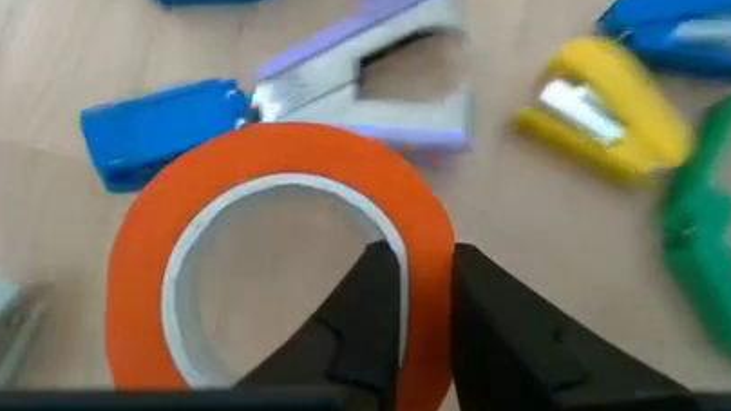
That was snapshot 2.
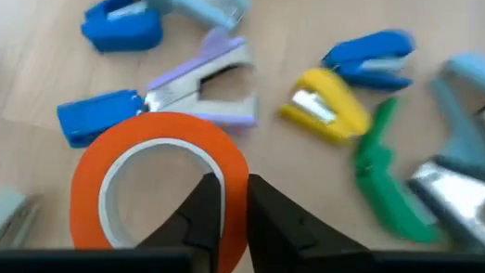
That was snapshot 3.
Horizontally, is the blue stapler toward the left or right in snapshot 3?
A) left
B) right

B

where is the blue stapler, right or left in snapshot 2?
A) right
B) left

A

